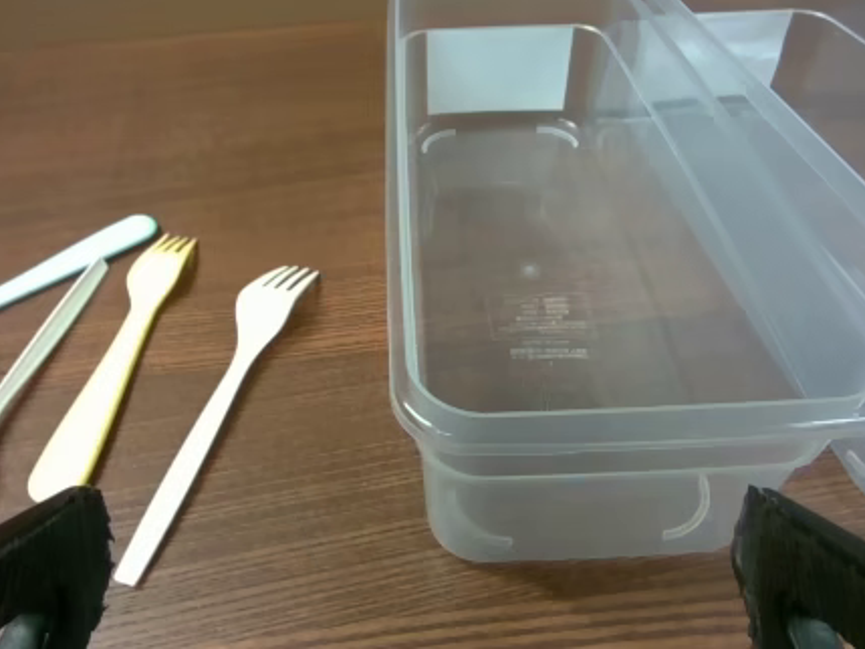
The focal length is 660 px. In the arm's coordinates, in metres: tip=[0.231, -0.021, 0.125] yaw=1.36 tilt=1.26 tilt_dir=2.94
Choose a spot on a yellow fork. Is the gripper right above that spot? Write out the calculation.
Yellow fork: at (67, 460)
Where the gripper would land: below the image
Offset right in the image: about -0.145 m
Offset up in the image: about 0.093 m
Image right, in the arm's axes = (cos(yaw), sin(yaw)) = (cos(1.36), sin(1.36)) = (0.209, 0.978)
Image up, in the arm's axes = (-sin(yaw), cos(yaw)) = (-0.978, 0.209)
Move = offset right * image right + offset up * image up = -0.145 * (0.209, 0.978) + 0.093 * (-0.978, 0.209) = (-0.121, -0.122) m
Goal = tip + move = (0.231, -0.021) + (-0.121, -0.122) = (0.110, -0.143) m
Length of the move = sqrt((-0.121)^2 + (-0.122)^2) = 0.172 m
Lined up (within 0.02 m)? 0.172 >= 0.02, so no
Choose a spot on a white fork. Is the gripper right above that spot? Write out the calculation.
White fork: at (269, 297)
Where the gripper would land: below the image
Offset right in the image: about -0.076 m
Offset up in the image: about 0.174 m
Image right, in the arm's axes = (cos(yaw), sin(yaw)) = (cos(1.36), sin(1.36)) = (0.209, 0.978)
Image up, in the arm's axes = (-sin(yaw), cos(yaw)) = (-0.978, 0.209)
Move = offset right * image right + offset up * image up = -0.076 * (0.209, 0.978) + 0.174 * (-0.978, 0.209) = (-0.186, -0.038) m
Goal = tip + move = (0.231, -0.021) + (-0.186, -0.038) = (0.045, -0.059) m
Length of the move = sqrt((-0.186)^2 + (-0.038)^2) = 0.190 m
Lined up (within 0.02 m)? 0.190 >= 0.02, so no
